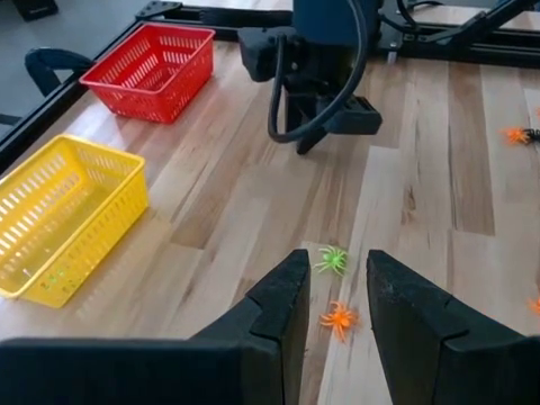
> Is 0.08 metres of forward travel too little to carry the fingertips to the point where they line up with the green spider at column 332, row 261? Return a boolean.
true
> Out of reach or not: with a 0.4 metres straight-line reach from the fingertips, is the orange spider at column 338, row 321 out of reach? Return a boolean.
false
